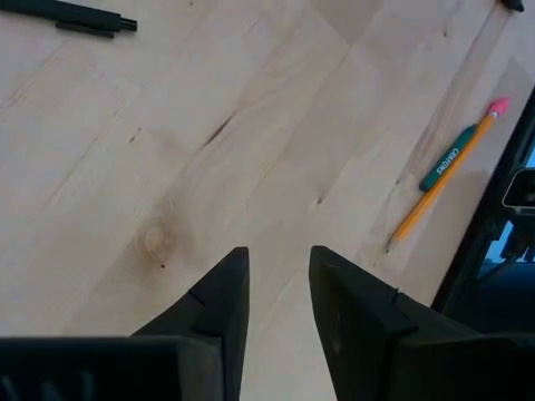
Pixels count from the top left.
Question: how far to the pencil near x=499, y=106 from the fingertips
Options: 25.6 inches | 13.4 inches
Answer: 13.4 inches

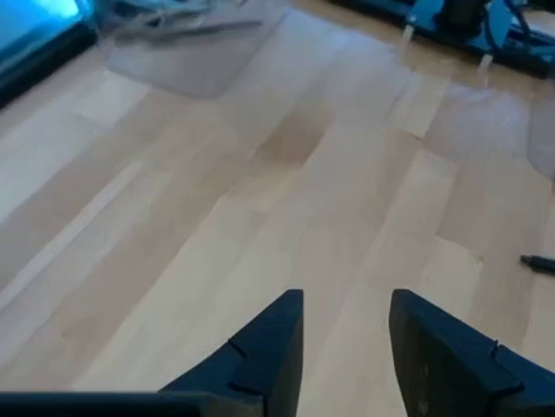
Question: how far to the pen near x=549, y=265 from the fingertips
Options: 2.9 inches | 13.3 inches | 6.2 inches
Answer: 13.3 inches

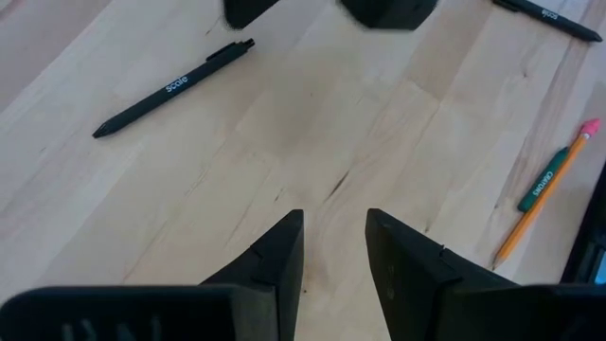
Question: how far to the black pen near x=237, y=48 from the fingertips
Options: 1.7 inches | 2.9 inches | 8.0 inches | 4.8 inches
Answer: 8.0 inches

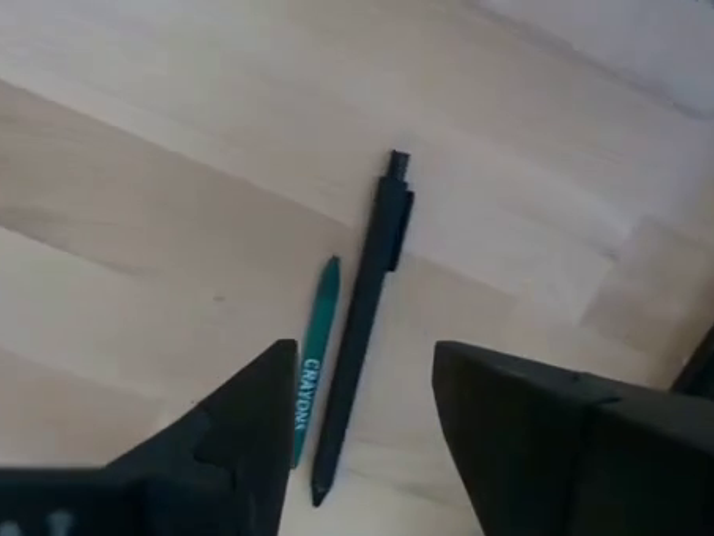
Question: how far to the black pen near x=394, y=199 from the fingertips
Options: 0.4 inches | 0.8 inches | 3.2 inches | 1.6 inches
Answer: 3.2 inches

